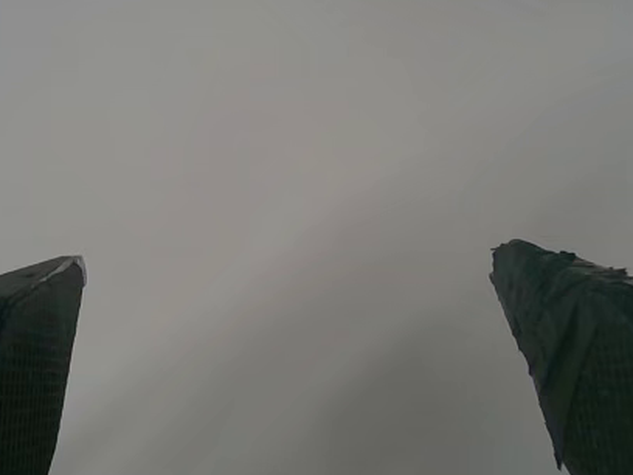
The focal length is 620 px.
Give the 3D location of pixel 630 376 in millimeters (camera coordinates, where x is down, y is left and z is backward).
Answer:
(15, -35, -73)

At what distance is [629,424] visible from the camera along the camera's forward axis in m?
0.07

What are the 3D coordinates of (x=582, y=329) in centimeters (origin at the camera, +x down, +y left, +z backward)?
(1.2, -3.3, -8.1)

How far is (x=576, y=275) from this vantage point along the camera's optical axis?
8.4 centimetres

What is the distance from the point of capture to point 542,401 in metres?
0.09

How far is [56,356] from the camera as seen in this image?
0.08 m

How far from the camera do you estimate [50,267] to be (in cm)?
8.4

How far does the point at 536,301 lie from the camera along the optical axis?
9.3 cm

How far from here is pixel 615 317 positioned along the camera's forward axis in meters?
0.07

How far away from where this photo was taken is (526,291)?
96 millimetres

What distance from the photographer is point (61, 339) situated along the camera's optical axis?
85 mm
